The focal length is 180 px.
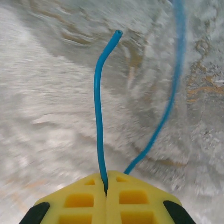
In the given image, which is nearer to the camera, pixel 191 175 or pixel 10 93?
pixel 191 175

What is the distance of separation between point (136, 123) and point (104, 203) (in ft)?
0.256

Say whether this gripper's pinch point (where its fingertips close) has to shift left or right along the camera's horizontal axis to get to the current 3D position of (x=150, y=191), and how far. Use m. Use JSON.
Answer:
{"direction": "right", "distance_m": 0.018}

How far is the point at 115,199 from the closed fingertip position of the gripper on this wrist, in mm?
28

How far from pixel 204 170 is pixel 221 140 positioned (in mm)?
24

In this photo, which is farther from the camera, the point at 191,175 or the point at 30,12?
the point at 30,12

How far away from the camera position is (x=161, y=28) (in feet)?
0.451

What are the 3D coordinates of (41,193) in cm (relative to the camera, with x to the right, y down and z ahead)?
(-5.5, 6.4, 13.8)

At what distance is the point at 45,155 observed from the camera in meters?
0.141

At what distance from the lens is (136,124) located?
13.4 cm

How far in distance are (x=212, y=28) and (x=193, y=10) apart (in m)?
0.020

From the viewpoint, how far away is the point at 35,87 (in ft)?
0.481

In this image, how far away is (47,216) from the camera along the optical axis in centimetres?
5.6

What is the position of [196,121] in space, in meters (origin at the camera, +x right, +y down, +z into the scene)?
(0.059, 0.006, 0.129)

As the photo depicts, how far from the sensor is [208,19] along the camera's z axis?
0.134 m

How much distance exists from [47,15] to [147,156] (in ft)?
0.458

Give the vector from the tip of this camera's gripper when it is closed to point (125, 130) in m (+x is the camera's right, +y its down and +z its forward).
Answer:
(0.013, -0.022, 0.041)

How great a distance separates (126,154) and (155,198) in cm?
6.8

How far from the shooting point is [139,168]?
0.131 m

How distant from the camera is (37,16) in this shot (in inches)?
5.97

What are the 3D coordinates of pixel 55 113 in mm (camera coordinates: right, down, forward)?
(-45, 2, 143)

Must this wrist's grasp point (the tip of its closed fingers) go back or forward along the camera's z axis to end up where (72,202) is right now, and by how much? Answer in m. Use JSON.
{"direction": "back", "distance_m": 0.023}

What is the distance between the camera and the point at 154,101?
0.439ft

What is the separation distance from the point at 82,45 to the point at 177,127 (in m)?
0.096
